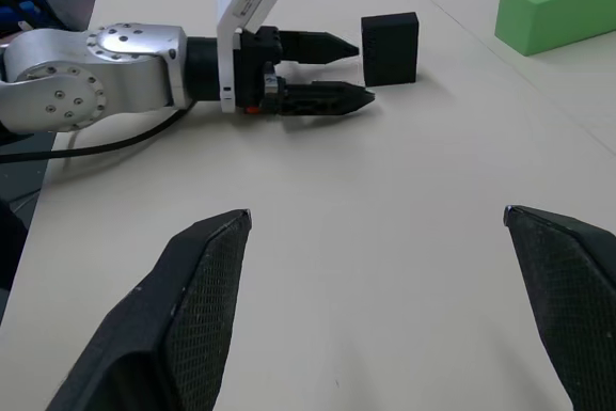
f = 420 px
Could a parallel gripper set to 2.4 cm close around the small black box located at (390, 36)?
No.
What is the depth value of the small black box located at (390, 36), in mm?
Around 329 mm.
